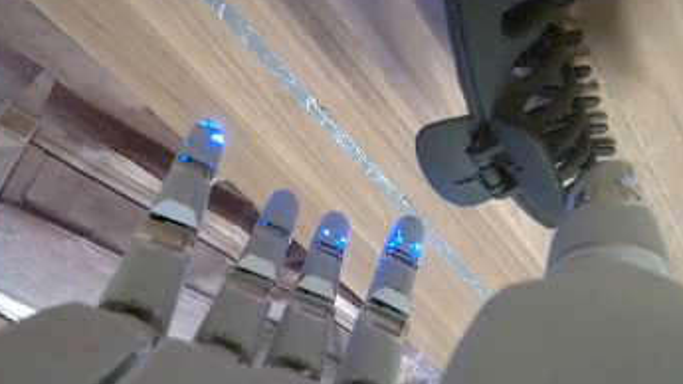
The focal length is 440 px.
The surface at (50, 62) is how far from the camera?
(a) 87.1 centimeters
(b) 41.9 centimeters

(b)

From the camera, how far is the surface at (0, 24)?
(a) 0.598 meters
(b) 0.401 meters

(b)

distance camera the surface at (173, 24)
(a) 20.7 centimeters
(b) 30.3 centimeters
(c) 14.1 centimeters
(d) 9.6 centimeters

(b)

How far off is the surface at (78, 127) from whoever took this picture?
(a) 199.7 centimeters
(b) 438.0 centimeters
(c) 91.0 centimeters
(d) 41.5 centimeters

(d)

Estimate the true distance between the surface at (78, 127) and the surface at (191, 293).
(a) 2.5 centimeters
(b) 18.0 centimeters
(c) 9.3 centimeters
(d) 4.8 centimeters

(b)

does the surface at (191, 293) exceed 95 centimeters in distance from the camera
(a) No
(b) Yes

(a)

